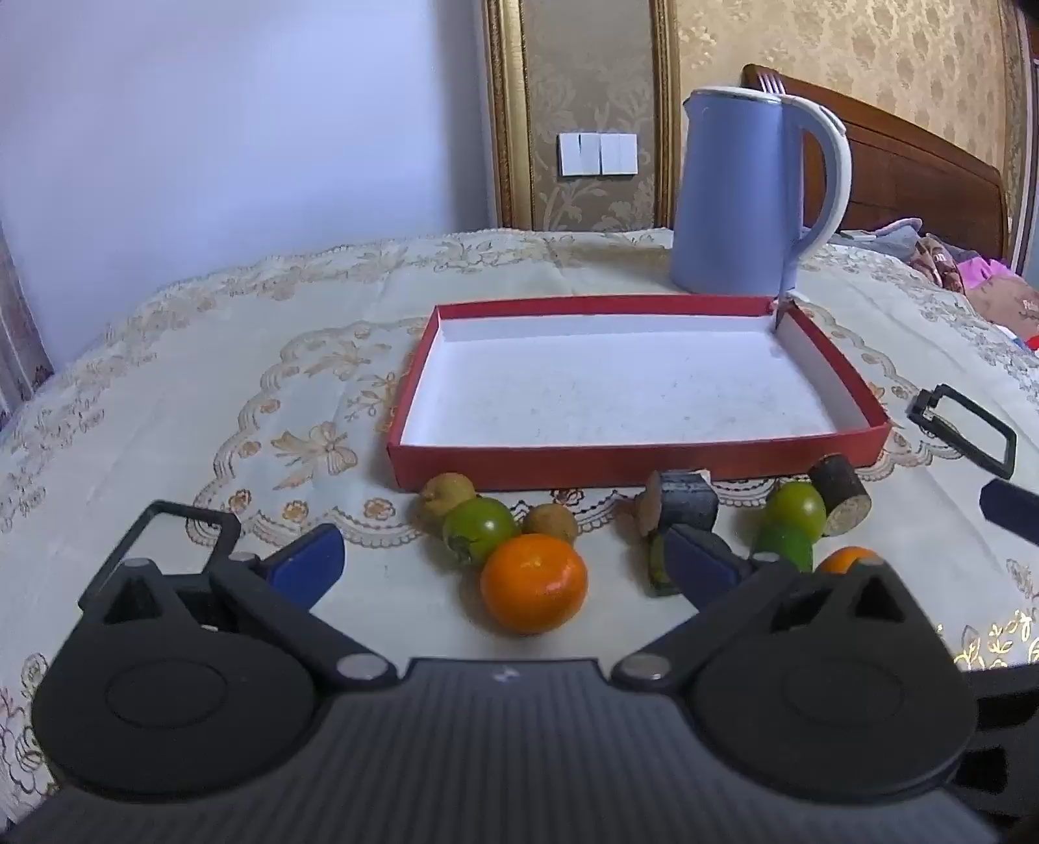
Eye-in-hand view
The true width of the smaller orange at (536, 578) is 4.5cm.
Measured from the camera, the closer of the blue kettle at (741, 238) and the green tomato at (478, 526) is the green tomato.
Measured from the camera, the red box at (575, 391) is 34.8cm away.
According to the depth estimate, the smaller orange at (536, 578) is 19.0cm from the camera.
